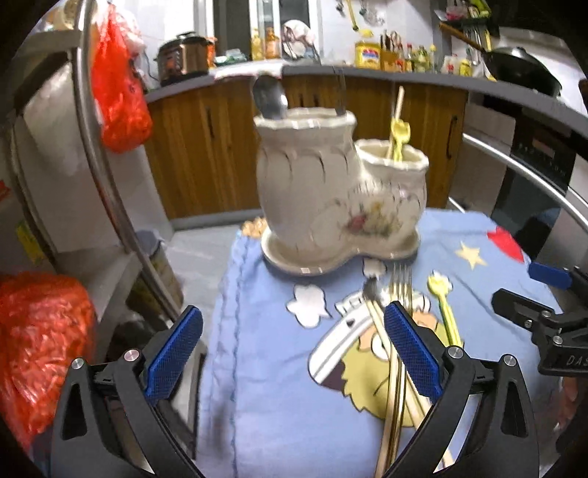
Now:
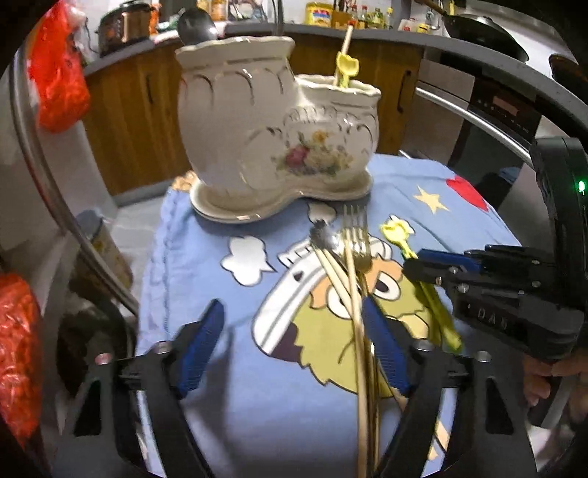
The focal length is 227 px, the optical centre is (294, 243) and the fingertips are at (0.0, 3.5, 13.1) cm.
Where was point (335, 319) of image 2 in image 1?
[376, 360]
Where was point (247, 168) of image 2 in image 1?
[316, 231]
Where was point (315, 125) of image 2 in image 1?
[373, 197]
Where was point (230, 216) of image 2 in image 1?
[296, 267]
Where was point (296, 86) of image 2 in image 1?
[358, 159]
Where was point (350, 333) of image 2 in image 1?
[386, 372]
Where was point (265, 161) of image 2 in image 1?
[330, 226]
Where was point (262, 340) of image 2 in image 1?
[315, 372]
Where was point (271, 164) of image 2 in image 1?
[335, 228]
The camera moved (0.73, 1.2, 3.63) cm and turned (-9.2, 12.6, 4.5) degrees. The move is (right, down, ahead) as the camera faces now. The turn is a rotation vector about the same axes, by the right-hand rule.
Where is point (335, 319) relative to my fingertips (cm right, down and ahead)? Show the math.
In image 1: (376, 360)
Lens distortion: too large to triangulate
Depth ≈ 14.6 cm
Right of the camera ≈ 2.8 cm
Down from the camera ≈ 5.2 cm
Offset = (right, down, depth) − fingertips = (2.8, 5.2, 14.6) − (0.0, 3.5, 13.1) = (2.8, 1.7, 1.5) cm
If I closed now, would that point be between the fingertips? no
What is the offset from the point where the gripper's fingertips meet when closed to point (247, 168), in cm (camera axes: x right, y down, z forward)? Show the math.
In image 1: (316, 231)
Lens distortion: too large to triangulate
Depth ≈ 14.7 cm
Right of the camera ≈ -3.2 cm
Down from the camera ≈ -5.1 cm
Offset = (right, down, depth) − fingertips = (-3.2, -5.1, 14.7) − (0.0, 3.5, 13.1) = (-3.2, -8.6, 1.6) cm
If I closed now, would that point be between the fingertips? no
